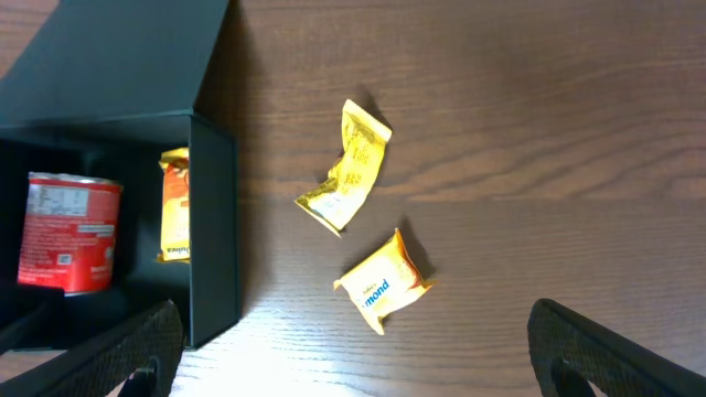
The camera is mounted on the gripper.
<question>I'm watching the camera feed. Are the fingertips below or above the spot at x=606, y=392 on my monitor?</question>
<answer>Above</answer>
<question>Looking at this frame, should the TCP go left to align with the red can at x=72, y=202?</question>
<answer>Yes</answer>
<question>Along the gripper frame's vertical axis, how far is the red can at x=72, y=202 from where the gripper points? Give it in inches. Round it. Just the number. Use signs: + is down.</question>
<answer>2</answer>
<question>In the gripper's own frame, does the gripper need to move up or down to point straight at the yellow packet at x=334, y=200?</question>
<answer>down</answer>
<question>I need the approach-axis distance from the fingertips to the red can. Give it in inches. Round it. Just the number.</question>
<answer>8</answer>
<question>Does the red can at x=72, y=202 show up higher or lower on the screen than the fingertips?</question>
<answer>Higher</answer>
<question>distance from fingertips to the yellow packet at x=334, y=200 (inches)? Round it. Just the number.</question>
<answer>8</answer>
